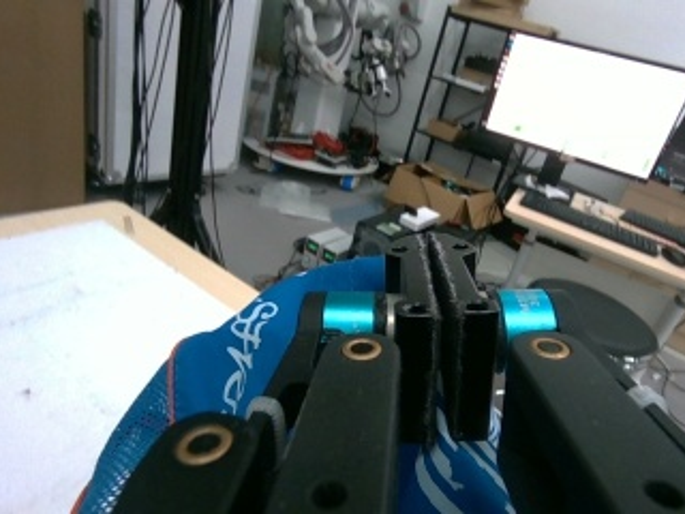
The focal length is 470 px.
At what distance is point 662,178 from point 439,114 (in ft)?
6.793

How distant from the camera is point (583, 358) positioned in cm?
6.5

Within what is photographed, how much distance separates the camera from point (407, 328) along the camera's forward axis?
3.38 inches

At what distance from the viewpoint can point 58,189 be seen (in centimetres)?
204.3

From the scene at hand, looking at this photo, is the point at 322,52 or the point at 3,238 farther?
the point at 322,52

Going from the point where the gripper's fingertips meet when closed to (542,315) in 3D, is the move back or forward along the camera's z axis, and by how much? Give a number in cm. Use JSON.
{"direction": "back", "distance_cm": 2.5}

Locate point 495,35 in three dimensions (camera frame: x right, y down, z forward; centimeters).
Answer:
(103.3, -149.5, 305.5)

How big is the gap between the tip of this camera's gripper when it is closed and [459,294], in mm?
22

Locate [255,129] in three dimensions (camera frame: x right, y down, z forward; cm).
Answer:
(-58.1, -86.3, 320.1)

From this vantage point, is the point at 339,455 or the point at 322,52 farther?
the point at 322,52

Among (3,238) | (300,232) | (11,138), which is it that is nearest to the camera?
(3,238)

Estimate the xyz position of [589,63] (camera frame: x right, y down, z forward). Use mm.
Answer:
(826, -648, 1490)

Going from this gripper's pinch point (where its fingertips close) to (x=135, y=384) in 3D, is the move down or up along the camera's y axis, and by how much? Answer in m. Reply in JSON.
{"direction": "down", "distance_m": 0.129}

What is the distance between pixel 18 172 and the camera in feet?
6.273

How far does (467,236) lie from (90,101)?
5.565 feet

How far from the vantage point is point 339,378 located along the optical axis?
0.065 m

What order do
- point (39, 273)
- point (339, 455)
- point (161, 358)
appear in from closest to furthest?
point (339, 455) → point (161, 358) → point (39, 273)

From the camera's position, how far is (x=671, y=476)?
45 millimetres

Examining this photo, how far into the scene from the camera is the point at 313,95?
3.197m

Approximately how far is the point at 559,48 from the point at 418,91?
193.6 centimetres

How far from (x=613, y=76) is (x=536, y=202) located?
1.585 feet

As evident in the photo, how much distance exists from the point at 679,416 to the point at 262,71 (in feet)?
9.672

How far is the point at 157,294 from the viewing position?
656mm

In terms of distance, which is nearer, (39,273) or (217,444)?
(217,444)

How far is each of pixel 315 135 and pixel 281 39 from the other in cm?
67.1

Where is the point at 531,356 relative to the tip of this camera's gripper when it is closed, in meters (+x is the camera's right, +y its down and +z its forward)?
(0.011, 0.008, -0.045)

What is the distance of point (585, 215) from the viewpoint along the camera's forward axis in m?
1.516
